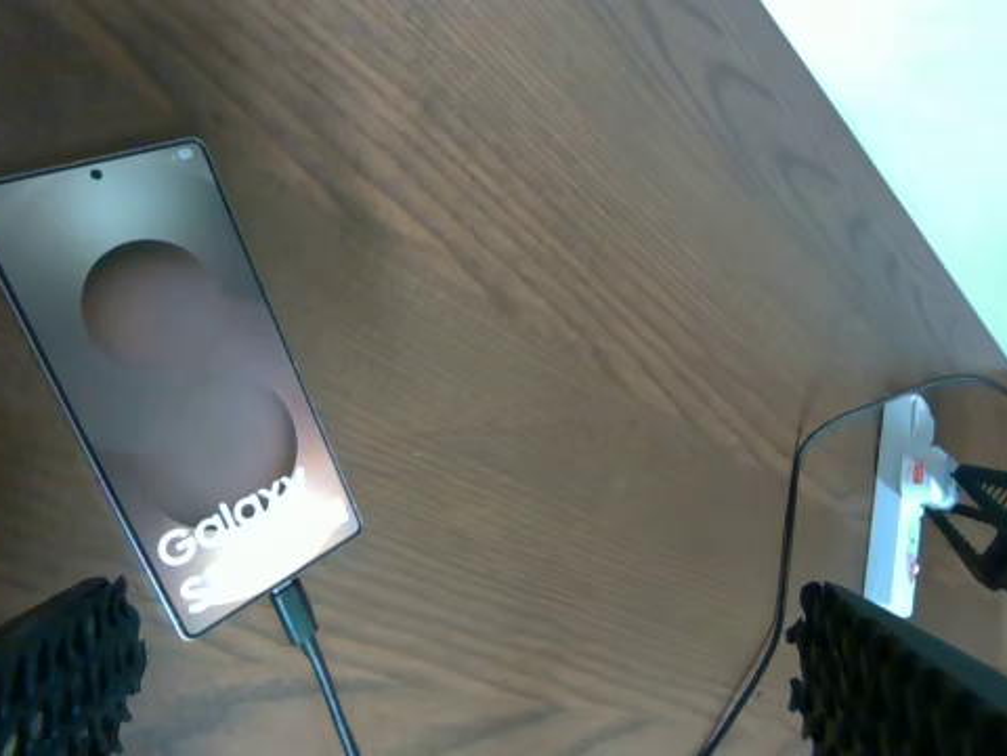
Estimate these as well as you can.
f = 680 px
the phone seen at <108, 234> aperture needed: 76 mm
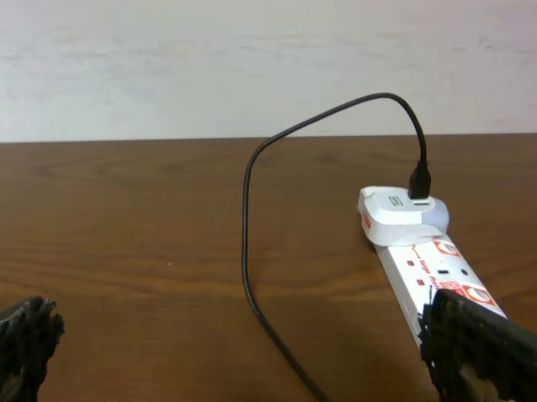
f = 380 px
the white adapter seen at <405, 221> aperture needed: 71 mm
